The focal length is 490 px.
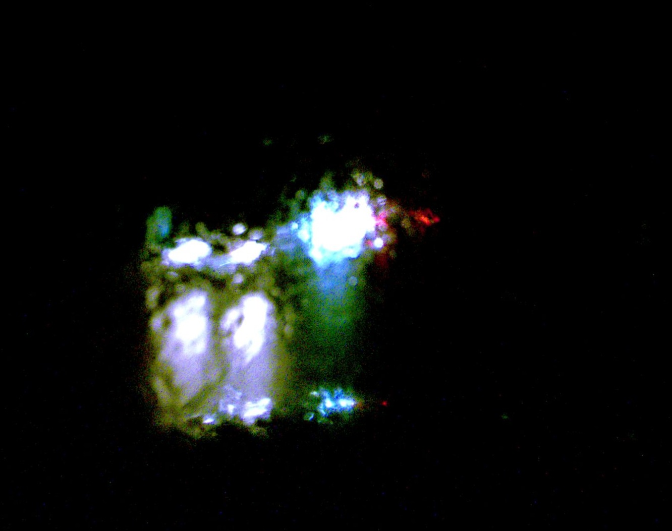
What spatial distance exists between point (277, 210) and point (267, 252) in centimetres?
108

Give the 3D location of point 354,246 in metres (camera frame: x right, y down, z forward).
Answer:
(0.96, -0.93, 25.17)

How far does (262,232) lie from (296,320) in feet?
17.7

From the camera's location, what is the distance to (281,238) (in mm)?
12307

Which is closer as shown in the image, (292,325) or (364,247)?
(292,325)

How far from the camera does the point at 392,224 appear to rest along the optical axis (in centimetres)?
2517

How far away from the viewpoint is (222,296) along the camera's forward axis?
39.4 feet

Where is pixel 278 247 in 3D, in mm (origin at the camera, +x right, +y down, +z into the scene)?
(-1445, -443, 12402)

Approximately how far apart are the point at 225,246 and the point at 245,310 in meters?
1.61

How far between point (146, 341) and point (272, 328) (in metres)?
1.54

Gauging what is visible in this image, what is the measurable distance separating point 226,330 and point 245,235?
7.37 feet

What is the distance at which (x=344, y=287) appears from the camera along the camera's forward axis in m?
10.1

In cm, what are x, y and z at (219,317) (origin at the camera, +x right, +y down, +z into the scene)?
(-274, 120, 1200)

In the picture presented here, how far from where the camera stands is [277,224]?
12.3 metres

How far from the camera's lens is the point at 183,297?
11.8 m

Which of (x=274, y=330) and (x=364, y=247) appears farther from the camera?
(x=364, y=247)

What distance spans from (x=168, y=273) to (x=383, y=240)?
1377 cm

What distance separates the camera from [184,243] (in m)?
12.0

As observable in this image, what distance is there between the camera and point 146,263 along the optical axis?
2400 centimetres

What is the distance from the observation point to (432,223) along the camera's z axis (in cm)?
4999
